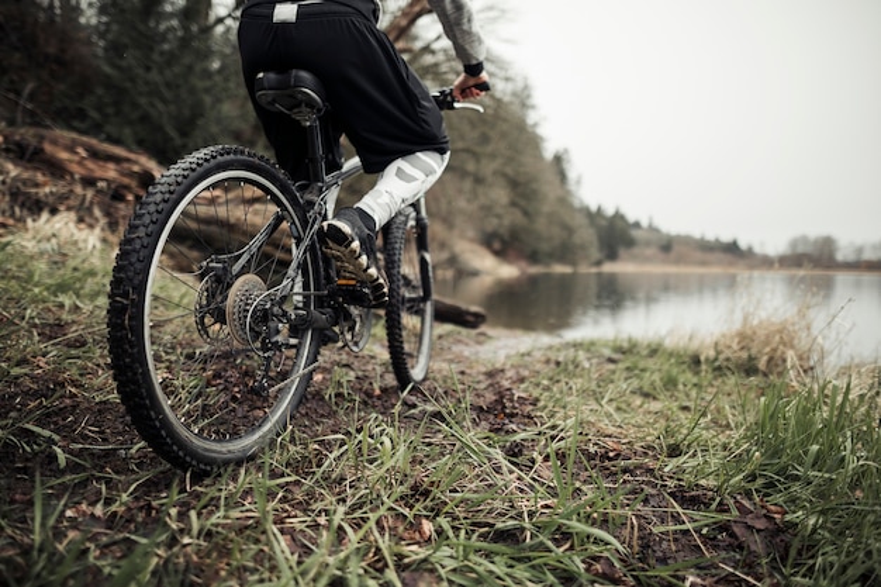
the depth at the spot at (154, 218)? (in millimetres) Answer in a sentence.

Relative to the camera, the spot at (154, 218) sits at a depth of 1127 millimetres.

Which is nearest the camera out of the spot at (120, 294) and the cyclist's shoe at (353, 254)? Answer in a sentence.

Comparing the spot at (120, 294) and the cyclist's shoe at (353, 254), the smaller distance from the camera belongs to the spot at (120, 294).

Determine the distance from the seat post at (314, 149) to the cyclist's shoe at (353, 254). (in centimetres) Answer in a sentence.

The distance separating the seat post at (314, 149) and the cyclist's shoe at (353, 254) is roughly 34.5 centimetres.

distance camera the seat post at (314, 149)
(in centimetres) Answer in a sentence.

The camera is separated from the seat post at (314, 149) by 156.1 centimetres.

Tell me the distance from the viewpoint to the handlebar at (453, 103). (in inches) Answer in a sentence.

The handlebar at (453, 103) is at a depth of 76.3 inches.

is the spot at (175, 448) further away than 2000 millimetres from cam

No.

